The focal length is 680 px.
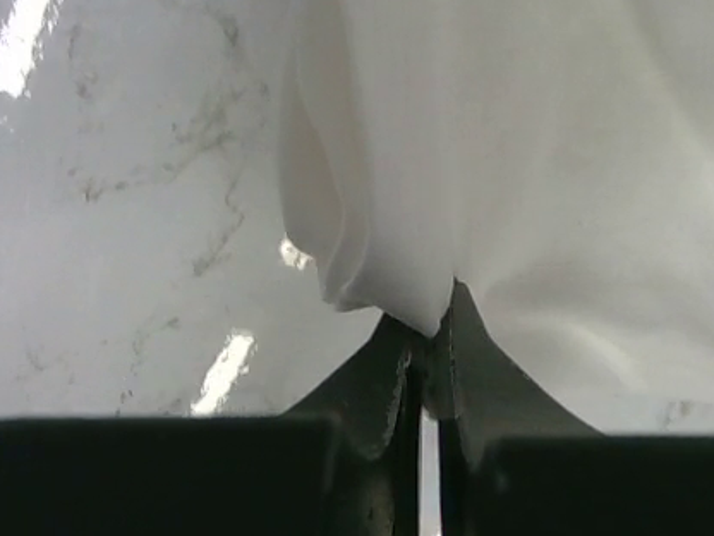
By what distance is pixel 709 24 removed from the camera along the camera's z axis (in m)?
0.145

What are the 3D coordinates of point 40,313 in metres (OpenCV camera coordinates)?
(-0.077, 0.011, 0.175)

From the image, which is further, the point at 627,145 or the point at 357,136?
the point at 627,145

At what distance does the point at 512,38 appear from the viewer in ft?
0.474

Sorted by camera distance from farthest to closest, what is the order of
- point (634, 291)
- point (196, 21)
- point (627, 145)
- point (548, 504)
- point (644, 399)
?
point (644, 399), point (634, 291), point (627, 145), point (196, 21), point (548, 504)

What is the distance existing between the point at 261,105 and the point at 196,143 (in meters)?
0.017

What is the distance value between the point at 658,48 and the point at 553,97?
2.8 cm

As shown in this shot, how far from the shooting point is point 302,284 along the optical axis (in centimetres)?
18.2

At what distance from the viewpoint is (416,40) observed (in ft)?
0.455

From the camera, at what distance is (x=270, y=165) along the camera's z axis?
16.0cm

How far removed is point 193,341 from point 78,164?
0.057 metres

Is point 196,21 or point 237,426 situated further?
point 196,21

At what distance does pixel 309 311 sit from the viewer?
18.8 cm

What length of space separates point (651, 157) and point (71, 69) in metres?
0.136

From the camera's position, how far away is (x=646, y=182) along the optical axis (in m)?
0.168

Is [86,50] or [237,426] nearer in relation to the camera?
[237,426]

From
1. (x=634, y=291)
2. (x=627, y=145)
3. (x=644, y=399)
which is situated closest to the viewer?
(x=627, y=145)

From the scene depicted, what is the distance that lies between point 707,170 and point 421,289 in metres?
0.092

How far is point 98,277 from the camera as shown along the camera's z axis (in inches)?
6.75

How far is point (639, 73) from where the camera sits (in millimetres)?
152

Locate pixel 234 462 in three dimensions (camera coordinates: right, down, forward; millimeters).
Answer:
(-6, 9, 34)

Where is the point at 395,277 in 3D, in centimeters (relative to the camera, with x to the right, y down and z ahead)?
(0.8, 0.2, 13.8)

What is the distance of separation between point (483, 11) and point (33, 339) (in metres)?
0.136
